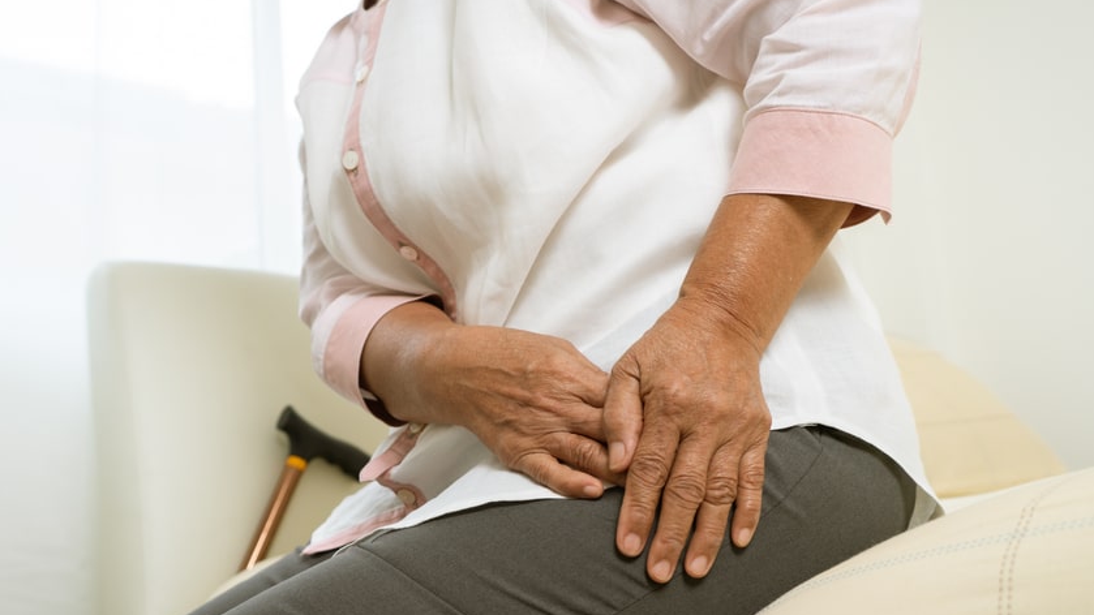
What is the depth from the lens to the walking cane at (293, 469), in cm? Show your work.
Opposite edges: (327, 432), (241, 570)
Actual size across the line of sight ~ 28.8 cm
Size in the image = sqrt((327 - 241)**2 + (570 - 432)**2) = 163 px
Focal length ~ 960 px
Depth = focal length * actual size / size in the image = 960 * 28.8 / 163 = 169.6 cm
